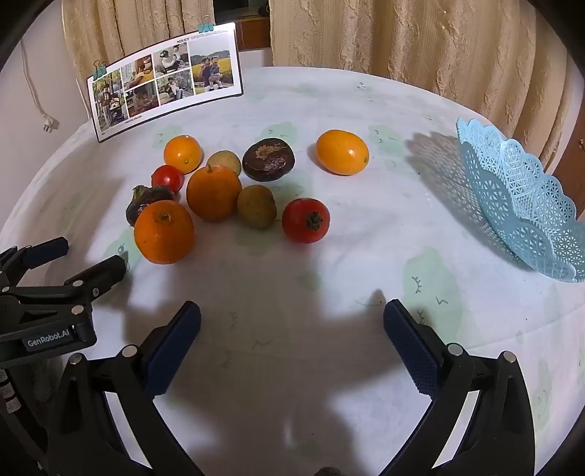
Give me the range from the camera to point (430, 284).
From the lens, point (430, 284) is about 118 millimeters away.
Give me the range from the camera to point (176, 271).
From the lens, point (176, 271) is about 129 millimeters away.
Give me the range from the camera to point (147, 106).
From the lens, point (147, 106) is about 280 millimeters away.
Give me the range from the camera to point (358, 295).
From the lens, point (358, 295) is about 118 millimeters away.
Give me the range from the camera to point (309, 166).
From the lens, point (309, 166) is about 186 millimeters away.
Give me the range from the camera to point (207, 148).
From the lens, point (207, 148) is about 213 millimeters away.
